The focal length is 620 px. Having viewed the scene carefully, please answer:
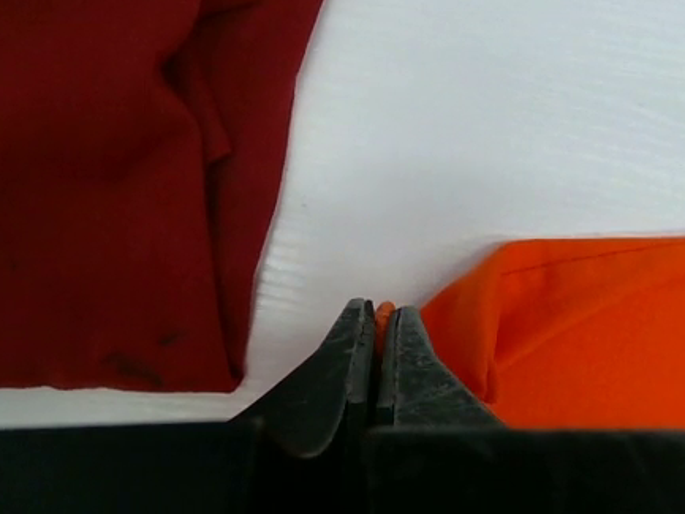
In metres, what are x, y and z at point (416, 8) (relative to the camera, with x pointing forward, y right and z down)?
(0.196, 0.024, -0.080)

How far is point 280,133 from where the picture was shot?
190mm

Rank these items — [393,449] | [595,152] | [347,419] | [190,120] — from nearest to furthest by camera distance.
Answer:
[393,449]
[347,419]
[190,120]
[595,152]

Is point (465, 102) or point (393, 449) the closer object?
point (393, 449)

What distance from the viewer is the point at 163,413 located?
19.7 centimetres

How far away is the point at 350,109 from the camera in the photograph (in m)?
0.196

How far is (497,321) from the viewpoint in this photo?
0.187 m

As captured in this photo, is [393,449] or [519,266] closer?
[393,449]

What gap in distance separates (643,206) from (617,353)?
0.162 ft

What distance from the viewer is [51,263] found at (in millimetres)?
173

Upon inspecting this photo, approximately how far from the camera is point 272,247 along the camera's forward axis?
196 mm

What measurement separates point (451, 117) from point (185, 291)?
0.097 meters

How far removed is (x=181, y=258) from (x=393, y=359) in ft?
0.299

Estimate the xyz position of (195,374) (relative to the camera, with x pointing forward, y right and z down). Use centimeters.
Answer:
(18.6, -4.2, 3.4)

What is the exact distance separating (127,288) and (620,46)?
17.1 centimetres

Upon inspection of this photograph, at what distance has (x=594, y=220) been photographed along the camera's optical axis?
0.195m

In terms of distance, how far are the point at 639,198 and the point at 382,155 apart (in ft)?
0.284

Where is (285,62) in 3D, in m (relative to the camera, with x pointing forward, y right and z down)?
(0.188, -0.017, -0.059)

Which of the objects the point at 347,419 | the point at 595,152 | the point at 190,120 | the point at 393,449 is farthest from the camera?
the point at 595,152

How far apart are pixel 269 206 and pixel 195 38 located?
0.170 feet

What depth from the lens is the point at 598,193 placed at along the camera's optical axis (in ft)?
0.641

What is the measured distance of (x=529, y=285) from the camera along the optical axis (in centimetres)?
19.0

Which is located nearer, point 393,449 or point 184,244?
point 393,449
